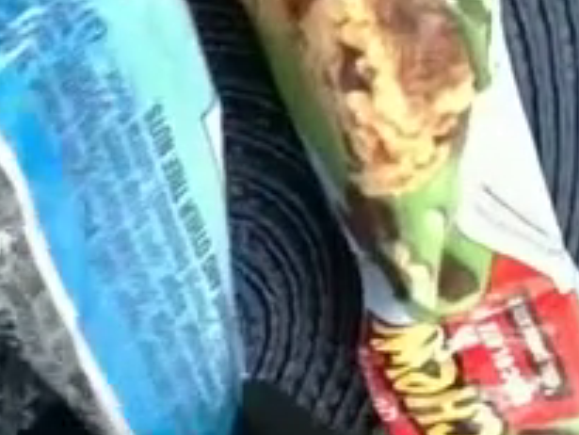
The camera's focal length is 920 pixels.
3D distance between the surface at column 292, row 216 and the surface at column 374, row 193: 21 mm
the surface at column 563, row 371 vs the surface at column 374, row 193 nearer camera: the surface at column 374, row 193
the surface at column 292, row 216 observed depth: 125 mm
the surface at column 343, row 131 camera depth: 103 mm
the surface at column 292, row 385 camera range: 135 mm
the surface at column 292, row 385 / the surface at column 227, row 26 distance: 54 mm
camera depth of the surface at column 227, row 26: 110 mm
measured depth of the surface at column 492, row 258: 119 mm
